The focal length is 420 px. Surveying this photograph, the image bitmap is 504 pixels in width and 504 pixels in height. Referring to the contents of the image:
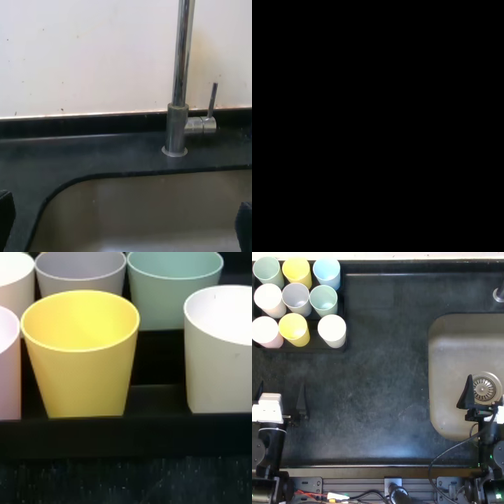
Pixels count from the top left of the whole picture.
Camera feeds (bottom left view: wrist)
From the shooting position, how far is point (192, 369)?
0.289m

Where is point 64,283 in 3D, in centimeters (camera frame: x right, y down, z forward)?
(-4.8, -7.3, 31.8)

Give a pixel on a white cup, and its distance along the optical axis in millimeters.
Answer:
(243, 348), 252 millimeters

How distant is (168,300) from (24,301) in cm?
11.6

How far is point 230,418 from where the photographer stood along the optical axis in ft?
0.909

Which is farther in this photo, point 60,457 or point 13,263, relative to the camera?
point 13,263

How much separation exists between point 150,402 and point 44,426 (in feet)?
0.329

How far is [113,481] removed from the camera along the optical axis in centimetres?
28.4

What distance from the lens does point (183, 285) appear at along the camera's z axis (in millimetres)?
318

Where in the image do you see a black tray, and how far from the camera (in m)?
(103, 435), 0.280 m

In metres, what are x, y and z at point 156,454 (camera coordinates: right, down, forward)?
(0.020, 0.051, 0.297)

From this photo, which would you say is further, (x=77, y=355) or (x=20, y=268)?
(x=20, y=268)

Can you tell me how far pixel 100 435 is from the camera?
0.917 ft

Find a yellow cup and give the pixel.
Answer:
(80, 350)

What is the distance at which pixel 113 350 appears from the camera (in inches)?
9.89

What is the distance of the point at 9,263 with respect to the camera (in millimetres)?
353

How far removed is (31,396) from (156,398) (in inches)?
3.89

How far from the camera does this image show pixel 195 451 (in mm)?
298

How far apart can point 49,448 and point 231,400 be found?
124mm

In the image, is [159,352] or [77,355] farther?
[159,352]
